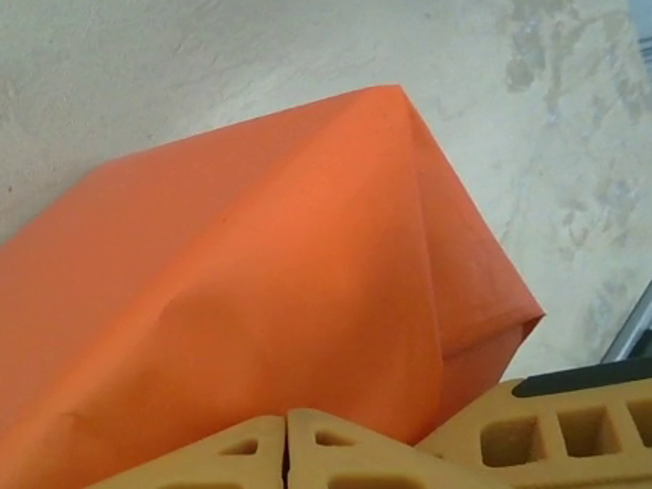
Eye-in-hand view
Question: The point at (x=194, y=198) and the point at (x=25, y=200): which one is nearer to the camera?
Answer: Should be the point at (x=194, y=198).

Question: What's the depth to the point at (x=489, y=445)?
Answer: Estimated at 4.3 inches.

Question: What's the range from the camera to the point at (x=521, y=262)?
Answer: Looks like 16.5 inches.

Question: Guess how far the point at (x=107, y=180) is from the lens.
Answer: 7.2 inches from the camera.

Question: What depth would a depth sensor at the camera report for the point at (x=118, y=81)?
Answer: Looks like 9.0 inches.

Question: Guess how far the point at (x=197, y=345) is from the lens.
Answer: 3.4 inches, roughly.

Question: What's the straight distance from the point at (x=118, y=81) over to the point at (x=489, y=445)?
Answer: That's roughly 7.6 inches.

